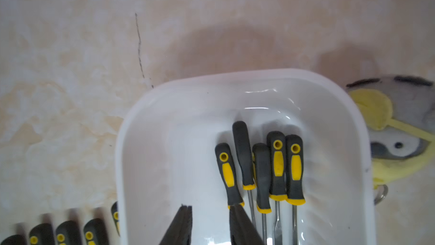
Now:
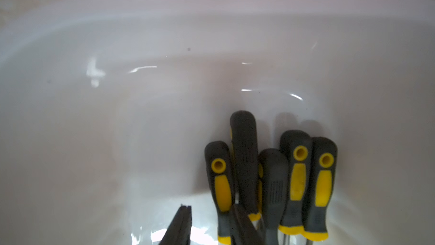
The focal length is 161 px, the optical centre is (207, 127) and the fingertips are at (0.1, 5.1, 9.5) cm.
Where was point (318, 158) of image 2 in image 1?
[290, 148]
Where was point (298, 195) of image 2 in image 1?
[279, 172]
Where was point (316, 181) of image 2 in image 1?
[291, 162]
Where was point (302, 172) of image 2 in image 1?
[280, 157]
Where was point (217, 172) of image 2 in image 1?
[223, 161]
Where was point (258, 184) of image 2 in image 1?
[252, 165]
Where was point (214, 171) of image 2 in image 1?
[221, 160]
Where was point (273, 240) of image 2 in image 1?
[267, 201]
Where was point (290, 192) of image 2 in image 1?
[274, 170]
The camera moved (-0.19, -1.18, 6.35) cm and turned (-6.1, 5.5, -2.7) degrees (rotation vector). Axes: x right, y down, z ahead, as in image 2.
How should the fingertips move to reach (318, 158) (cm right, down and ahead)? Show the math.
Same point in image 1: (290, 148)
Lens distortion: small
Corrected for the turn = (290, 148) rotated by (6.1, -5.5, 2.7) degrees = (270, 134)
Shift in x = 270 - 318 = -48 px
Pixels from centre = 270 - 207 = 63 px
Depth = (focal length × move right - pixels from centre × move ahead) / shift = (161 × (-0.19) - 63 × 6.35) / (-48) = (-30.59 - 400.05) / (-48) = -430.64 / (-48) = 9.0 cm
Right of the camera = (x - centre x) × depth / focal length = (318 - 207) × 9.0 / 161 = 6.2 cm
Down from the camera = (y - centre y) × depth / focal length = (158 - 127) × 9.0 / 161 = 1.7 cm
From the fingertips = (right, down, depth) - fingertips = (6.2, 1.7, 9.0) - (0.1, 5.1, 9.5) = (6.1, -3.4, -0.5) cm
Would closing now pinch that exact spot? no
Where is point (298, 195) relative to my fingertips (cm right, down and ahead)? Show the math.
Same point in image 1: (279, 172)
Lens distortion: small
Corrected for the turn = (279, 172) rotated by (6.1, -5.5, 2.7) degrees = (258, 155)
Shift in x = 258 - 298 = -40 px
Pixels from centre = 258 - 207 = 51 px
Depth = (focal length × move right - pixels from centre × move ahead) / shift = (161 × (-0.19) - 51 × 6.35) / (-40) = (-30.59 - 323.85) / (-40) = -354.44 / (-40) = 8.9 cm
Right of the camera ≈ 5.0 cm
Down from the camera ≈ 3.5 cm
From the fingertips = (right, down, depth) - fingertips = (5.0, 3.5, 8.9) - (0.1, 5.1, 9.5) = (4.9, -1.6, -0.6) cm
Would closing now pinch that exact spot? maybe
